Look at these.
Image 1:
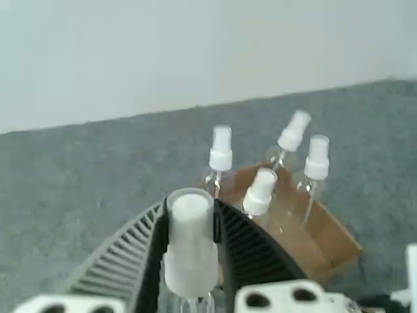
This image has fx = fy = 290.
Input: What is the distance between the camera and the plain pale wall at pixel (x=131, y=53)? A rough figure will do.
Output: Its depth is about 17 inches.
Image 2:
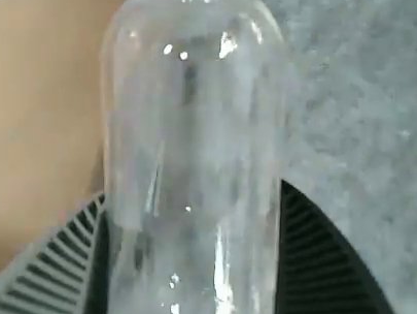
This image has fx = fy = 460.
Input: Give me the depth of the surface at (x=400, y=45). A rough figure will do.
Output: Depth: 7 inches.
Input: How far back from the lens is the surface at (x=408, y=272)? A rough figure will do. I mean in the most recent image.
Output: The depth is 7 inches.
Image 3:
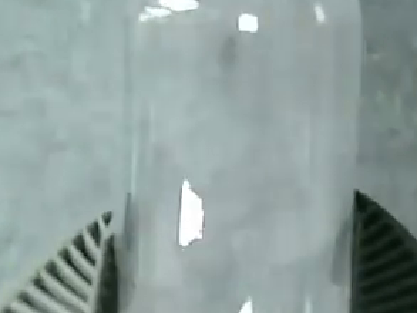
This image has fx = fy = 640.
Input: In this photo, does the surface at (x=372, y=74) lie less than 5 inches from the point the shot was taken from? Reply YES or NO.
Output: NO
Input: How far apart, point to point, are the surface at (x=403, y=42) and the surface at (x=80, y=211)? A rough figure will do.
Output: I'd say 5 inches.
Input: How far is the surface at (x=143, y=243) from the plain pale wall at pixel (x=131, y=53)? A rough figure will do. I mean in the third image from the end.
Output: Around 15 inches, point to point.
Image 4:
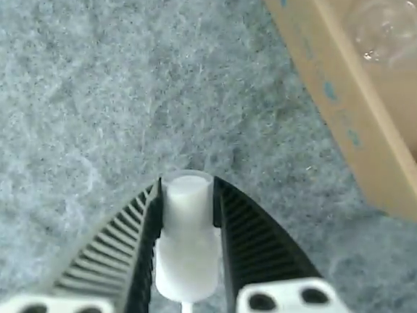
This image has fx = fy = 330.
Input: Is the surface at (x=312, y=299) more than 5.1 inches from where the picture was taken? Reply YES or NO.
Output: NO
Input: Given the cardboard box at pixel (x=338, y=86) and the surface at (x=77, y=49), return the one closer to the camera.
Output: The cardboard box at pixel (x=338, y=86) is closer.
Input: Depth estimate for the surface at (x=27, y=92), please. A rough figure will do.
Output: It's roughly 7 inches from the lens.
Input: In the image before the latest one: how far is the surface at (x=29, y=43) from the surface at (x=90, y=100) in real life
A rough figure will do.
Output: That's roughly 1 inch.
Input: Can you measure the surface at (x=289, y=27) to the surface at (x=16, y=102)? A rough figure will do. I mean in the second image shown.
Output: Close to 4 inches.
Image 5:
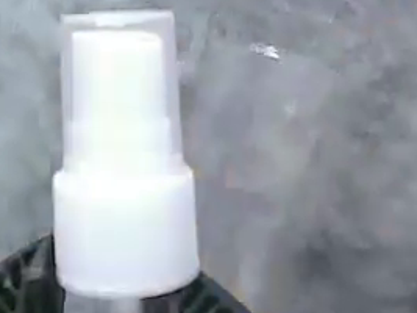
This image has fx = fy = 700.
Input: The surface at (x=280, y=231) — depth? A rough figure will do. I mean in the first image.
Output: Roughly 14 inches.
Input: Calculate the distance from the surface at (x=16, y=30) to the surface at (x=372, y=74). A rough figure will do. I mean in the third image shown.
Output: Roughly 5 inches in a straight line.
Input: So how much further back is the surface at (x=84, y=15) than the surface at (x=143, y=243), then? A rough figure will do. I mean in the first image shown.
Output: Around 11 inches deeper.
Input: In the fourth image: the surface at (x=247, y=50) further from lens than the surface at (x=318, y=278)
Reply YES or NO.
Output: YES
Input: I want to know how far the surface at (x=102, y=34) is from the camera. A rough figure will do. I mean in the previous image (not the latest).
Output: About 7 inches.
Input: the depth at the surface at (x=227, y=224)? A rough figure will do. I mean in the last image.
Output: It's roughly 9 inches from the lens.
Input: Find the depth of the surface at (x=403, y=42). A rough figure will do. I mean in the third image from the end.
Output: 8 inches, roughly.
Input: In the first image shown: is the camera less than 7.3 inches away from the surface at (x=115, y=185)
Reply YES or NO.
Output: NO
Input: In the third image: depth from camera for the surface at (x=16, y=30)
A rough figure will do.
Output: I'd estimate 9 inches.
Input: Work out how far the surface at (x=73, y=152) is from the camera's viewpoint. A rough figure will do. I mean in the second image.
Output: About 7 inches.
